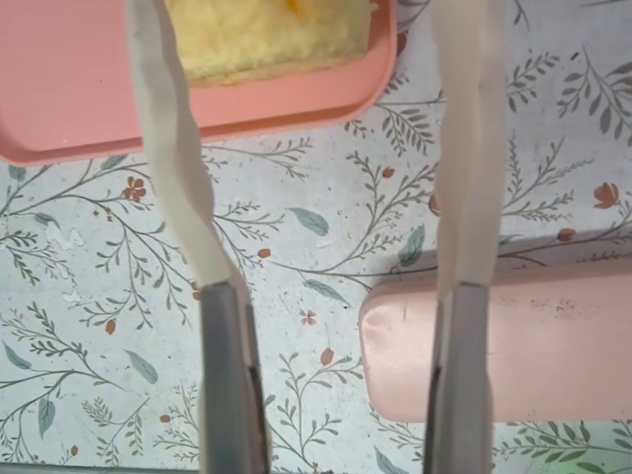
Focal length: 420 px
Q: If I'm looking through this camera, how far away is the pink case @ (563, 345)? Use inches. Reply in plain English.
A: Around 7.2 inches.
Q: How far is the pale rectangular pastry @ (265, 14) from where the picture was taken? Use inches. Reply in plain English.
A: The pale rectangular pastry @ (265, 14) sits about 7.0 inches away.
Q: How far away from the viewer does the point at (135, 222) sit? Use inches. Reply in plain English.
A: It's about 11.0 inches away.
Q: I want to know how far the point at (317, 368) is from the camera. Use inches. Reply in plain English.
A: Maybe 10.1 inches.
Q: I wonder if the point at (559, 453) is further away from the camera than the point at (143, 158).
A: No
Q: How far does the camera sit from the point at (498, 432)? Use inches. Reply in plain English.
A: Close to 9.0 inches.
